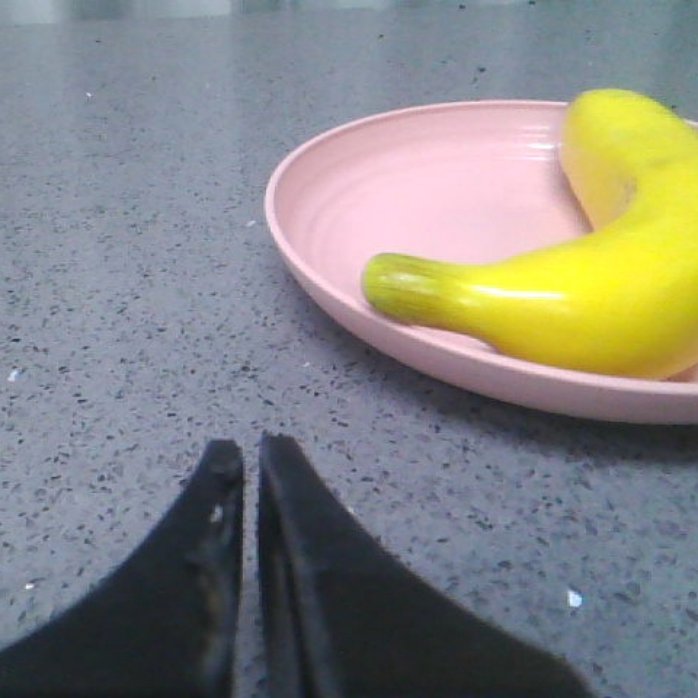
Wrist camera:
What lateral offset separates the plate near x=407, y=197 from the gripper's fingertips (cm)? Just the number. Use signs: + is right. +7
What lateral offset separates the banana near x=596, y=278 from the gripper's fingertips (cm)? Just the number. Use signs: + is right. +9
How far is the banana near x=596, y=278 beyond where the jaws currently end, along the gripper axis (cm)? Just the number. 7
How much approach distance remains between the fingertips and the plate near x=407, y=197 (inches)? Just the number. 8
